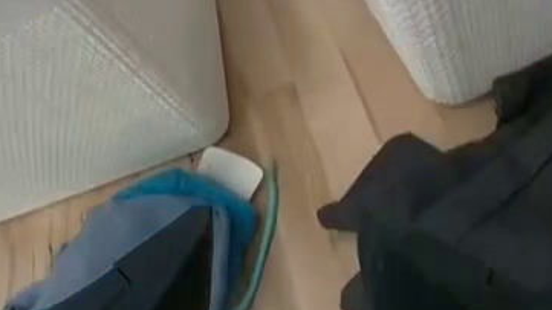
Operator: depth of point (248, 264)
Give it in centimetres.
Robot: 35.3
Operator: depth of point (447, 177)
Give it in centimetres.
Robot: 28.8
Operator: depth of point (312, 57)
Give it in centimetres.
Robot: 40.9
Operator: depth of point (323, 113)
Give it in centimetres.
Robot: 38.3
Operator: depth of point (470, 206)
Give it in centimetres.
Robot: 27.1
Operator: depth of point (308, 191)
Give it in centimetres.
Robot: 36.1
